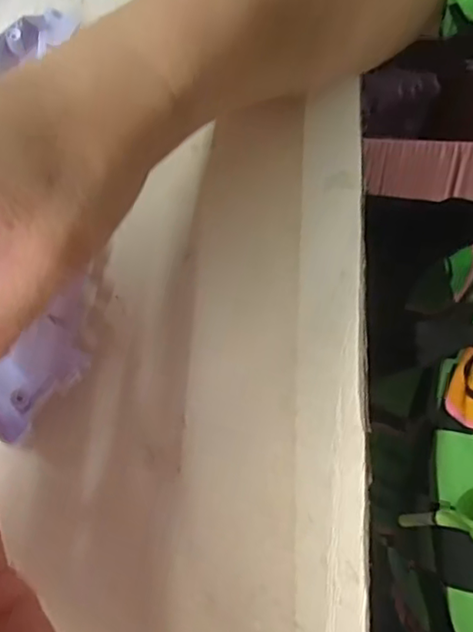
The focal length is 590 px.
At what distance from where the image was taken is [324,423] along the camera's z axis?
251mm

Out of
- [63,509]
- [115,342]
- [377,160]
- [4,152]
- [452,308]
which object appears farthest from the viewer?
[377,160]

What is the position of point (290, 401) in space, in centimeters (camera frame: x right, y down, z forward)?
(1.9, 3.4, 25.1)

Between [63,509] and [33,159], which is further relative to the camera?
[63,509]

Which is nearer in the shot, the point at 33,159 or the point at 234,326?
the point at 33,159

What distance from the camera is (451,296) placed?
14.65 inches

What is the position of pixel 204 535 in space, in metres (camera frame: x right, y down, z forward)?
(-0.014, 0.082, 0.229)

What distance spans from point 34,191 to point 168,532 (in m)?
0.143

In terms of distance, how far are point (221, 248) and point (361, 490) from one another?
0.362 feet

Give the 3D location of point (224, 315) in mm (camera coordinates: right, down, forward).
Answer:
(-7, -1, 253)

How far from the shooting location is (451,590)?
301mm

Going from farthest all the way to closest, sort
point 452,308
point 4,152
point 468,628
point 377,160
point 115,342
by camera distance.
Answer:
point 377,160 → point 452,308 → point 468,628 → point 115,342 → point 4,152

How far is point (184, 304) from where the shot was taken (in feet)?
0.826

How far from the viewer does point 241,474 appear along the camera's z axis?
0.778ft

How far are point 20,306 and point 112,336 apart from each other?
0.314 ft

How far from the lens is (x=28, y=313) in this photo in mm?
152

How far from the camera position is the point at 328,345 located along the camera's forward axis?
258mm

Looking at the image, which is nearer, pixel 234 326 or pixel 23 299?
pixel 23 299

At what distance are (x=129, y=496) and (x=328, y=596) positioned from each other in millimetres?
81

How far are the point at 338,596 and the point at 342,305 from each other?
112 mm

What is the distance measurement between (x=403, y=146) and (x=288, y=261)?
54.7 cm

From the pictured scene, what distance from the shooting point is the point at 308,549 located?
236mm

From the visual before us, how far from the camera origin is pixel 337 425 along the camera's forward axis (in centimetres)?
25.1
